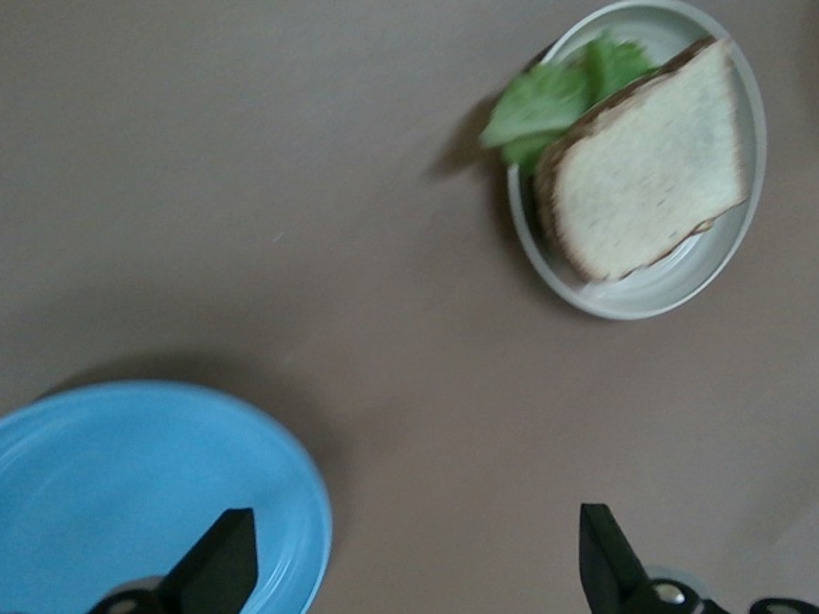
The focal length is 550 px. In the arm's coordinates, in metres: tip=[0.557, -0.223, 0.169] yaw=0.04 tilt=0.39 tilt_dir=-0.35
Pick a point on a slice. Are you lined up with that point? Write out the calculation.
Slice: pixel (641, 177)
Where the gripper would land: (333, 352)
Error right in the image ≈ 0.179 m
Error up in the image ≈ 0.098 m
Image right, in the arm's axes = (cos(yaw), sin(yaw)) = (cos(0.04), sin(0.04)) = (0.999, 0.040)
Image up, in the arm's axes = (-sin(yaw), cos(yaw)) = (-0.040, 0.999)
Move = error right * image right + error up * image up = 0.179 * (0.999, 0.040) + 0.098 * (-0.040, 0.999) = (0.175, 0.105) m
Goal = tip + move = (0.557, -0.223) + (0.175, 0.105) = (0.732, -0.118) m
Length of the move = sqrt(0.175^2 + 0.105^2) = 0.204 m
Lined up (within 0.02 m)? 0.204 >= 0.02, so no
